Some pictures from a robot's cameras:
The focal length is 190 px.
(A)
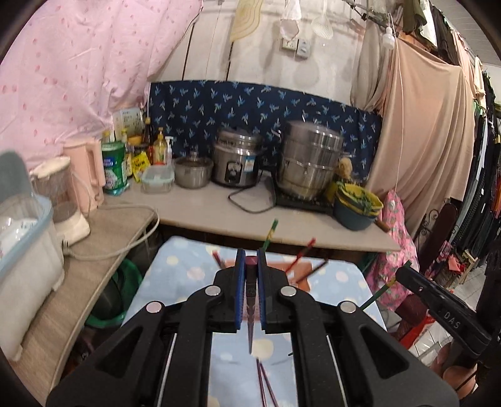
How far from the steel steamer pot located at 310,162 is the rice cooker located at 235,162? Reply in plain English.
Estimated: 327 mm.

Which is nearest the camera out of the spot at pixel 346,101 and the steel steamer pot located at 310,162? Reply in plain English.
Pretty sure it's the steel steamer pot located at 310,162.

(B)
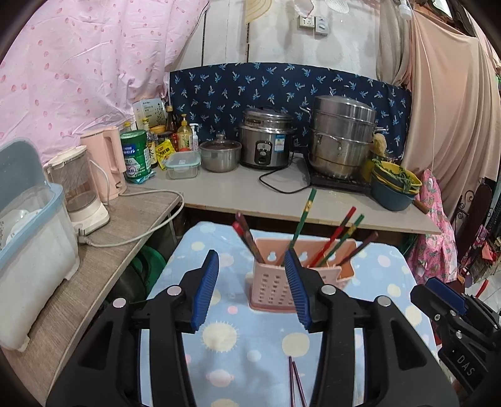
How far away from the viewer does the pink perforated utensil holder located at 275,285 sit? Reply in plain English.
That's 292 mm.

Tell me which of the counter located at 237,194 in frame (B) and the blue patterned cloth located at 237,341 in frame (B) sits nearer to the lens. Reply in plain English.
The blue patterned cloth is nearer the lens.

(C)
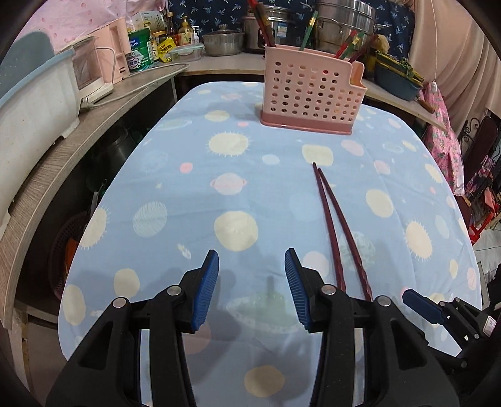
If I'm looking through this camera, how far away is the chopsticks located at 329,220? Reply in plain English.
I'd say 209 mm.

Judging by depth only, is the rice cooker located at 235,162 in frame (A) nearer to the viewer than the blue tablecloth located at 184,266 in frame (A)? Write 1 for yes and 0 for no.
0

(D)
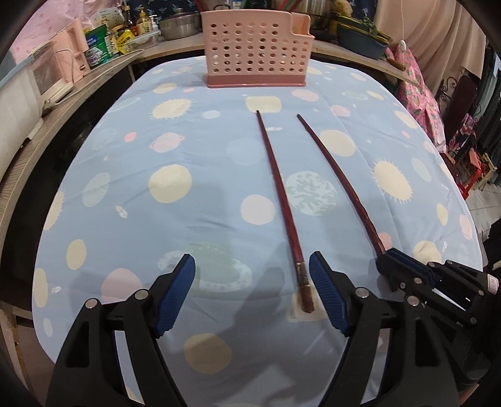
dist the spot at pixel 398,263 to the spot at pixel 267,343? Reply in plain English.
Around 119 mm.

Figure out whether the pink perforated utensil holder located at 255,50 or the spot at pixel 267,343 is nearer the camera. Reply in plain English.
Pretty sure it's the spot at pixel 267,343.

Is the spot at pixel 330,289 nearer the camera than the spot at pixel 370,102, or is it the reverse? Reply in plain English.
Closer: the spot at pixel 330,289

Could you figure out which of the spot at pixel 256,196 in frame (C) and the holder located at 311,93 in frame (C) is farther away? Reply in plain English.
The farther one is the holder located at 311,93 in frame (C).

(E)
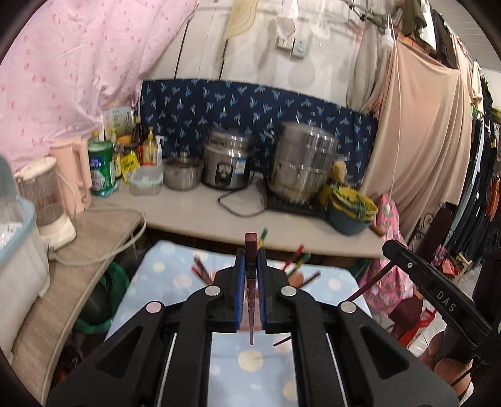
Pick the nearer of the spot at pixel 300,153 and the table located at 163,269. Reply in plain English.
The table located at 163,269, it seems.

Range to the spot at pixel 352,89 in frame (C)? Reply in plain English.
It's 254 mm away.

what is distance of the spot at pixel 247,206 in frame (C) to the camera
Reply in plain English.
Roughly 219 mm from the viewpoint.

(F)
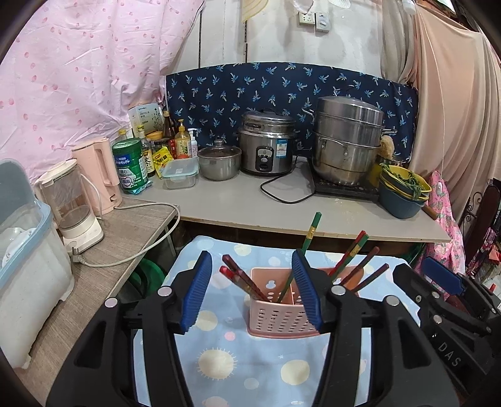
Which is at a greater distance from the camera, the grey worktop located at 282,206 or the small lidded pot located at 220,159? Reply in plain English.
The small lidded pot, I'd say.

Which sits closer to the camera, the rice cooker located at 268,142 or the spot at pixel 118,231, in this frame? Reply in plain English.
The closer one is the spot at pixel 118,231.

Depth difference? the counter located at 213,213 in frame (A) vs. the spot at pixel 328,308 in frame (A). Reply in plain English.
It's 645 mm farther away.

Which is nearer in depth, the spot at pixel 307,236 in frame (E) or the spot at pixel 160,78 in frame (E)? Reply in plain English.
Closer: the spot at pixel 307,236 in frame (E)

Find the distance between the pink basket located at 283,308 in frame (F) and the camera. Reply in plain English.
That's 229 mm.

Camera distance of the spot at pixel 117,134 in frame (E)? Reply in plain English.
About 805 mm.

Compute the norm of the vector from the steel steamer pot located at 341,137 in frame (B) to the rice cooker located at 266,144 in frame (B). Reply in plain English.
Roughly 310 mm in a straight line.

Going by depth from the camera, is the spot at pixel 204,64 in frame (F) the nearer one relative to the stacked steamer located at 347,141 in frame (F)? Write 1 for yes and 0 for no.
0

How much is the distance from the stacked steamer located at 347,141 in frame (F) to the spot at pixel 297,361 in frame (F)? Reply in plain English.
Roughly 650 mm.

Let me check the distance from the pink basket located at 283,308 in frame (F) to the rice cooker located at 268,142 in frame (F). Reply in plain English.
Looks like 630 mm.

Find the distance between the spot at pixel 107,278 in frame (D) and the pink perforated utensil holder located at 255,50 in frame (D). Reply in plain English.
~359 mm

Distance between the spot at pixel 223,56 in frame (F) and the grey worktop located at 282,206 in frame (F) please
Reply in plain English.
I get 937 mm.

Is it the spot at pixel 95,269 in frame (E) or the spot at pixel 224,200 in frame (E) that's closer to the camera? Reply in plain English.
The spot at pixel 95,269 in frame (E) is nearer.

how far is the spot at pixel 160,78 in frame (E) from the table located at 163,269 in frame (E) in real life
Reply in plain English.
I'd say 1132 mm.

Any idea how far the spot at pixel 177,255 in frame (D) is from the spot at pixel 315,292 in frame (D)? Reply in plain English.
It comes to 113 mm.

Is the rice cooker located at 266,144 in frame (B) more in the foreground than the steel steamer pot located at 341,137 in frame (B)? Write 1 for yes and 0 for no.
0

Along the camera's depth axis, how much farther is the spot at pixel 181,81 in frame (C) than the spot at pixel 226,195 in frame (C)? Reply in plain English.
It's 347 mm deeper.

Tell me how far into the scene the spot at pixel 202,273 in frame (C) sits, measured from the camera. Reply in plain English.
Its depth is about 93 mm.

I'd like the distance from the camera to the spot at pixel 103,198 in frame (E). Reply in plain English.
Roughly 609 mm.

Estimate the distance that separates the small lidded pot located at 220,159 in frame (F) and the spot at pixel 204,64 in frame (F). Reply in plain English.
About 699 mm, straight-line.

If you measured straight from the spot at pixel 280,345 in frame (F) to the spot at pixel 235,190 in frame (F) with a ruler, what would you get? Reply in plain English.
The distance is about 547 mm.

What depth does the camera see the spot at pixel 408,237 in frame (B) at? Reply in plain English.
698 mm from the camera.

